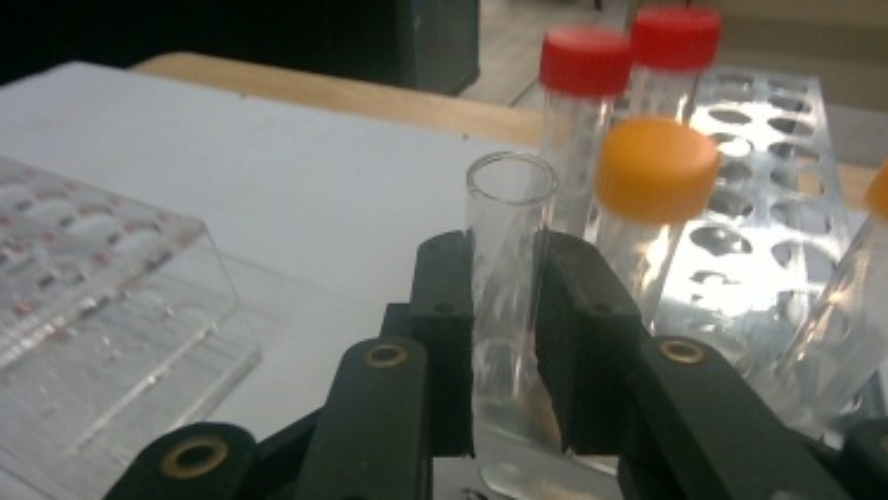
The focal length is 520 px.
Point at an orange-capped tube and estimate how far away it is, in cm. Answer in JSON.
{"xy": [659, 159], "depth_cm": 8.8}
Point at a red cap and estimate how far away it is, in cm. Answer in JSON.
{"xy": [586, 53], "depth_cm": 11.2}
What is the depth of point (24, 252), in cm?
16.4
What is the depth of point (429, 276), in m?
0.09
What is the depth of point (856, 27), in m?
1.12
